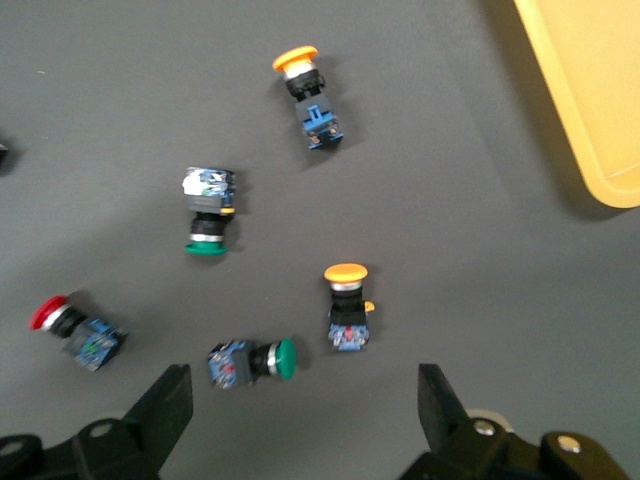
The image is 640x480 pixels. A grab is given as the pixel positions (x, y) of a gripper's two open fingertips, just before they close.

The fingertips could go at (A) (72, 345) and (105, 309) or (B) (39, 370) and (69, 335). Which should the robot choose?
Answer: A

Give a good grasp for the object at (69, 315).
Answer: [[60, 344], [122, 307]]

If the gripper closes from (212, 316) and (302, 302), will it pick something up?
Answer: No

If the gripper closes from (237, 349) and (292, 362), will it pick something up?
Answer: No

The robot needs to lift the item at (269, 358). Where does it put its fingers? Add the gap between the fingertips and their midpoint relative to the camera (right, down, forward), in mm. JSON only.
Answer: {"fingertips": [[249, 329], [260, 381]], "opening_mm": 56, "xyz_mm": [-67, 113, 383]}

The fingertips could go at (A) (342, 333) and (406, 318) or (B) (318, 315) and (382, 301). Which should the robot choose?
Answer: B

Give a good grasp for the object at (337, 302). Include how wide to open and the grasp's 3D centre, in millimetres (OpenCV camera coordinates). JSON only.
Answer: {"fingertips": [[318, 304], [384, 301]], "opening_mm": 62, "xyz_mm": [27, 59, 369]}

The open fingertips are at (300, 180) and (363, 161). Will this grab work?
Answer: No

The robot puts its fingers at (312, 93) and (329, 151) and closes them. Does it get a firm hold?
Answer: No

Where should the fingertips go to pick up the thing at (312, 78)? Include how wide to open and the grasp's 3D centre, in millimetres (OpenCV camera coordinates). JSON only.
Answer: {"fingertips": [[285, 114], [340, 93]], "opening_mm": 52, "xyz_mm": [-8, -121, 339]}

